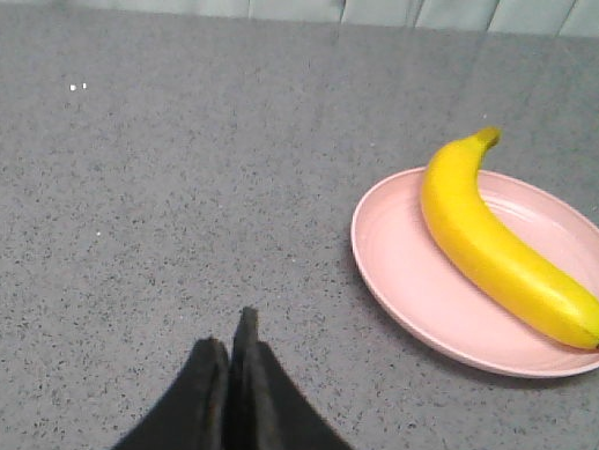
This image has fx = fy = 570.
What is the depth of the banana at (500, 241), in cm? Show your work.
Real span ≈ 16.9 cm
Edge pixels: (443, 146), (560, 341)
Span in the image = √((560 - 443)² + (341 - 146)²) = 227 px
Depth = focal length × real span / span in the image = 570 × 16.9 / 227 = 42.4 cm
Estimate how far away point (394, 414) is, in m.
0.344
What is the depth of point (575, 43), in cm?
72.4
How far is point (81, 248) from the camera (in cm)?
42.2
